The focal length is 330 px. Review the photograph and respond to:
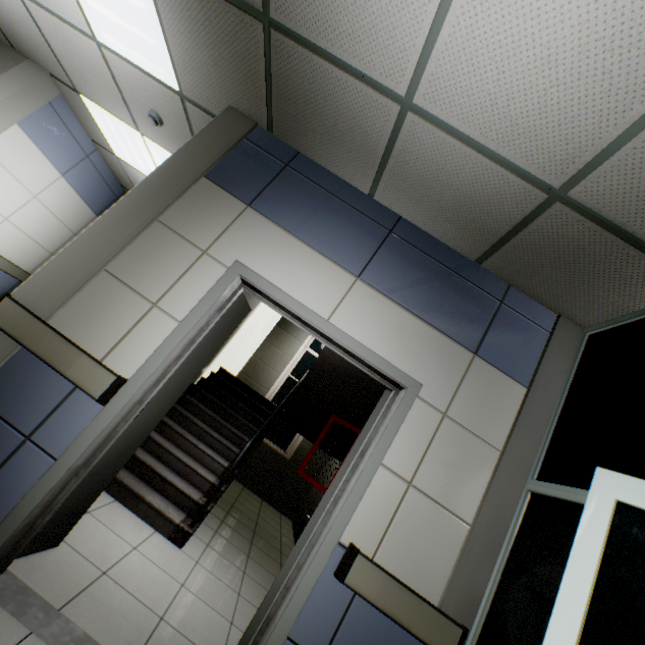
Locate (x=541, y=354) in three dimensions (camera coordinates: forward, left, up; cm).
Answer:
(240, -162, -23)

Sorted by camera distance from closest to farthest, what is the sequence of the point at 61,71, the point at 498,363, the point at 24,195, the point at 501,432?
the point at 501,432 < the point at 498,363 < the point at 61,71 < the point at 24,195

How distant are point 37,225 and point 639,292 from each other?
730cm

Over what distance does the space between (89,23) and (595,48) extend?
3.94 m

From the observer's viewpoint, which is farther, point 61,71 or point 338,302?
point 61,71

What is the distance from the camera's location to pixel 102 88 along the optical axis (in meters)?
3.67

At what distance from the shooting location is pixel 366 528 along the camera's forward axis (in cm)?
191

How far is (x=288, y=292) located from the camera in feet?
7.58

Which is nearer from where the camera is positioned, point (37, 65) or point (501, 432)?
point (501, 432)

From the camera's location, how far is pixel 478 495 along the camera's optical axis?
204 cm

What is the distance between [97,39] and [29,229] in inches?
134

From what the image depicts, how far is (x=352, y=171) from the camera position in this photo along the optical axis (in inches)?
100

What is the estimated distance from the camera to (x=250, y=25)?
6.77 feet

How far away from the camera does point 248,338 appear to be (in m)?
6.99

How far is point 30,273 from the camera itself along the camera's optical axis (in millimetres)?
5460

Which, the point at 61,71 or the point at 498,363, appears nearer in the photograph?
the point at 498,363

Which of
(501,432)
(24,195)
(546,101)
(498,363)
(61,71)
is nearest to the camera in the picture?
(546,101)

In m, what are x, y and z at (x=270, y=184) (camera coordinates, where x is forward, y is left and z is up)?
(2.57, 0.41, 1.09)

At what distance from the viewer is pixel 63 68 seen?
385cm

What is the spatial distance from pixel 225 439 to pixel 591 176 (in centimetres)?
484

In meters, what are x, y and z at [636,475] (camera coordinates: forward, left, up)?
(1.54, -1.48, -0.72)

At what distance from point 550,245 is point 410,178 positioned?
3.32 feet

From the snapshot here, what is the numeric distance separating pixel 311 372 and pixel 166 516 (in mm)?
2724
